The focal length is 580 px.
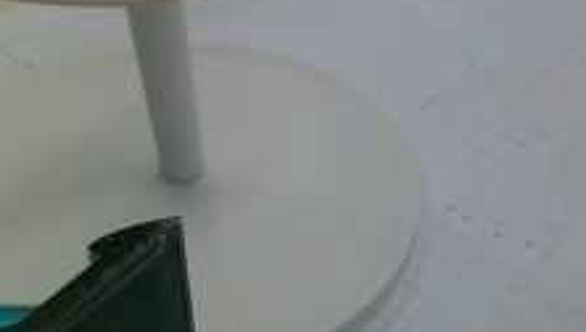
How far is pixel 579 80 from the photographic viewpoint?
0.349 meters

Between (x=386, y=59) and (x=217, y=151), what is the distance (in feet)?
0.454

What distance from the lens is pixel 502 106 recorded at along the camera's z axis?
1.061 feet

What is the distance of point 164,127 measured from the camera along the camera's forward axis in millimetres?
239

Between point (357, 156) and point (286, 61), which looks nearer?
point (357, 156)

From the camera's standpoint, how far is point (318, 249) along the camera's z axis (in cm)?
23.0

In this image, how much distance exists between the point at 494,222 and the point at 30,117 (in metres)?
0.219

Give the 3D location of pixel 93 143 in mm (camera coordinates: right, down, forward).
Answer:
(-87, -9, 274)

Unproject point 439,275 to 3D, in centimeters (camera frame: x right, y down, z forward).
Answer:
(6.2, 4.6, 23.2)

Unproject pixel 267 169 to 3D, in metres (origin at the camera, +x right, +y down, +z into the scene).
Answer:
(-0.010, 0.002, 0.264)

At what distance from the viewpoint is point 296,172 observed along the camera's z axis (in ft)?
0.862

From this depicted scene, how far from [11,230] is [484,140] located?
22.1 centimetres

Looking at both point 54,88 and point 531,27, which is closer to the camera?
point 54,88

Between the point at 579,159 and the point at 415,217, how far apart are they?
115 mm

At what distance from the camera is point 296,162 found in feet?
0.882

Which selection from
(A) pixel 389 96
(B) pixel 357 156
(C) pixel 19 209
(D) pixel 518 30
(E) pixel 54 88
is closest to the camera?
(C) pixel 19 209

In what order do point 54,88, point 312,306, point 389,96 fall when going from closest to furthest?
point 312,306 < point 54,88 < point 389,96

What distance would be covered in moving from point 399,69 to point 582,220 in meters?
0.144

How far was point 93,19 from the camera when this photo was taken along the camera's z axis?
376 millimetres

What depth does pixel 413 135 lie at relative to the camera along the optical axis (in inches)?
11.88

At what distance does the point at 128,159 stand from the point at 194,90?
0.053 m

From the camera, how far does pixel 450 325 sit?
0.701 ft

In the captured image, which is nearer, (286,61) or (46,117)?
(46,117)
